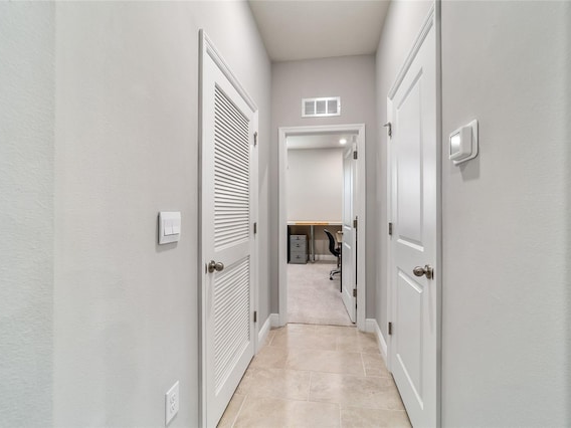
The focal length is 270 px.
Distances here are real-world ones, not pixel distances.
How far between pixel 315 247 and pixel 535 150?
20.2 feet

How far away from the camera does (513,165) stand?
0.69m

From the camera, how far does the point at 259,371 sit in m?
2.03

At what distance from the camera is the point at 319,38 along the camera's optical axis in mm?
2533

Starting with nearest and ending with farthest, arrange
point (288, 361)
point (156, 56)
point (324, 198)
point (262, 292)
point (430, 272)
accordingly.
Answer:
point (156, 56)
point (430, 272)
point (288, 361)
point (262, 292)
point (324, 198)

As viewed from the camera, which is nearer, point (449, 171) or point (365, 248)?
point (449, 171)

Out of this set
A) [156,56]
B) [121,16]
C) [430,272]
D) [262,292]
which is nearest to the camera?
[121,16]

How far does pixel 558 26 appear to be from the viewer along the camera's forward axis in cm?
54

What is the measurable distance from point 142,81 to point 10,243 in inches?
25.2

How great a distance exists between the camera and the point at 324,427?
1.49 meters

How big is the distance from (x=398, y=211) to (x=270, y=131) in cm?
161

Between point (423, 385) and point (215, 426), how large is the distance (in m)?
1.11

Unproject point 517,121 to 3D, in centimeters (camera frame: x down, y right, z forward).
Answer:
(-24, 60, 67)

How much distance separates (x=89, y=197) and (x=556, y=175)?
3.62 ft

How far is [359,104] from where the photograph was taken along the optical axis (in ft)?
8.97

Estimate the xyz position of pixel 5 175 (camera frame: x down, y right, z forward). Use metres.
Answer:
(-0.07, -0.54, 0.55)

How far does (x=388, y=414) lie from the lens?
1.56 metres

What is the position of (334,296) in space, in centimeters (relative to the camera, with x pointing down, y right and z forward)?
(117, 70, 381)

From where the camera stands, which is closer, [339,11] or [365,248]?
[339,11]

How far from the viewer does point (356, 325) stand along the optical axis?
9.27ft

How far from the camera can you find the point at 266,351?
7.65 ft

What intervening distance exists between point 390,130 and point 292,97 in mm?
1254
